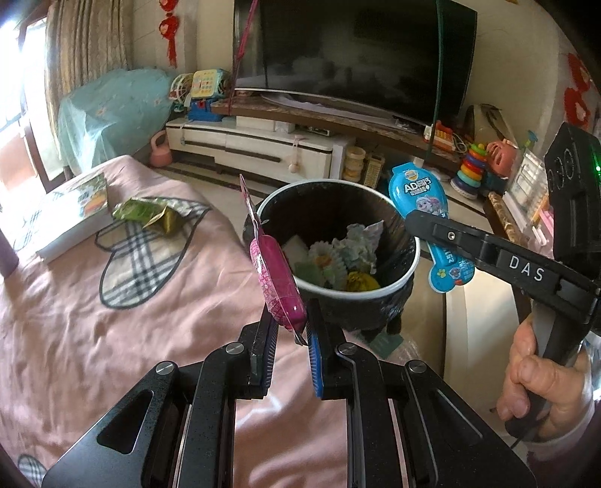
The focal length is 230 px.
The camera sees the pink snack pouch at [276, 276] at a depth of 3.8 inches.
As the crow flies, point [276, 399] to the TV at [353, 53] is 48.3 inches.
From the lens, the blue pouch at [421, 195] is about 5.8 inches away.
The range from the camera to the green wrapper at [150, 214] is 10.5 inches.
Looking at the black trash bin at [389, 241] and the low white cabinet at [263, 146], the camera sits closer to the black trash bin.
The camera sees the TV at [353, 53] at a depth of 30.1 inches.
